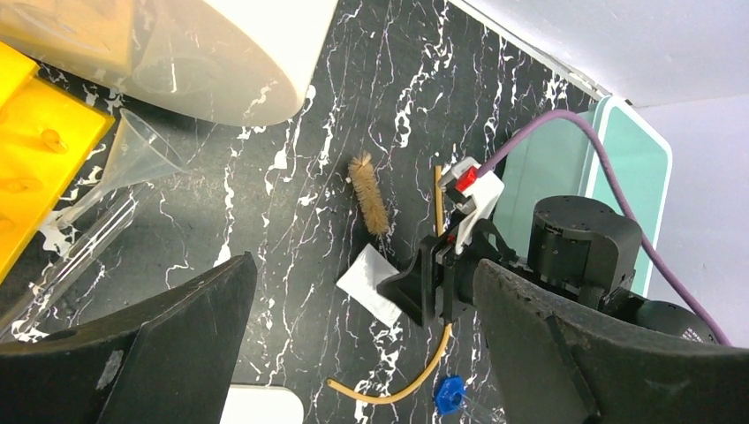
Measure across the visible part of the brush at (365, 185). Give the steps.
Real size ≈ 9.5 cm
Edges: (357, 156), (380, 236)
Size in pixels = sqrt((380 - 357)^2 + (236 - 156)^2) = 83 px
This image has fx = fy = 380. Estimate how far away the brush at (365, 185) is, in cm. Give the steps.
Depth = focal length * real size / size in pixels = 380 * 9.5 / 83 = 43.5 cm
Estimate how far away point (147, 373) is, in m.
0.077
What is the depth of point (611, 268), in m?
0.264
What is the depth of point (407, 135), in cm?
46.5
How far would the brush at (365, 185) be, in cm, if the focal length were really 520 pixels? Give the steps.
Depth = focal length * real size / size in pixels = 520 * 9.5 / 83 = 59.5 cm
